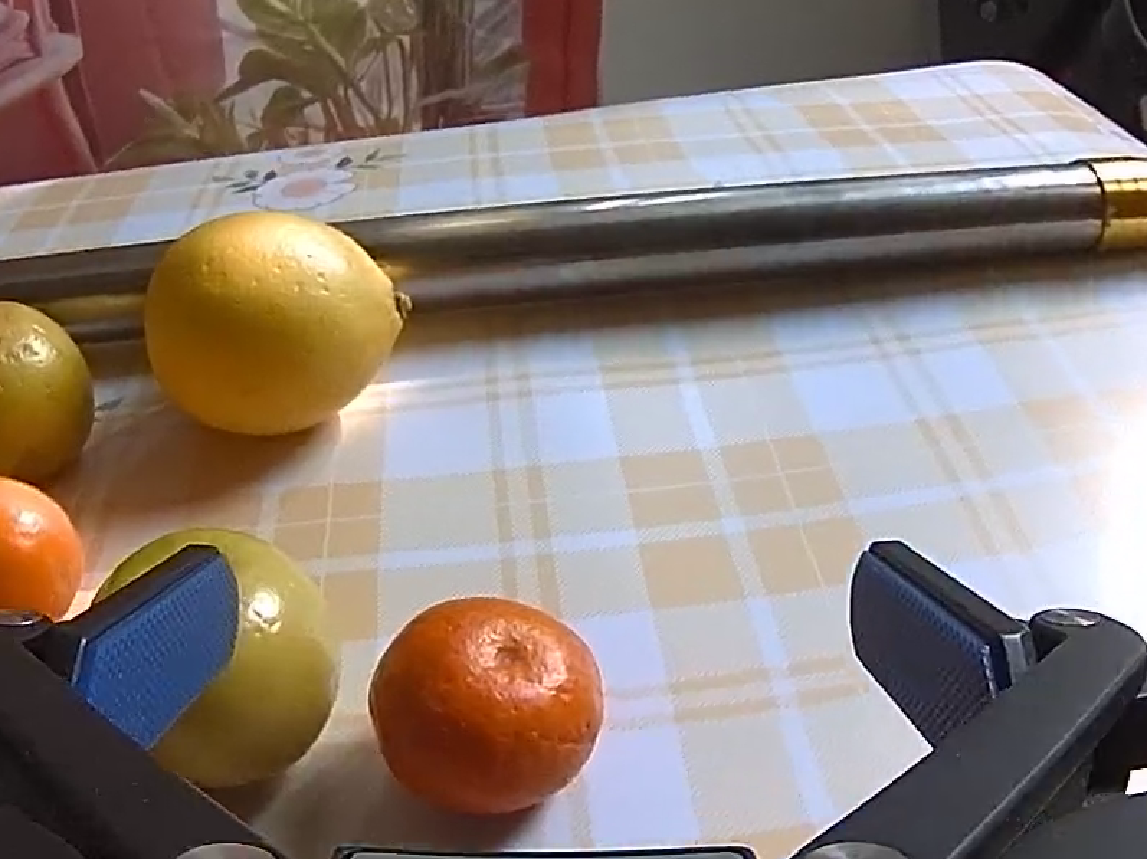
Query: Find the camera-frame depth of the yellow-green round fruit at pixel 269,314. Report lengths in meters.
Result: 0.243 m
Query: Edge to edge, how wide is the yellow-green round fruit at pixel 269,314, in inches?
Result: 2.3 in
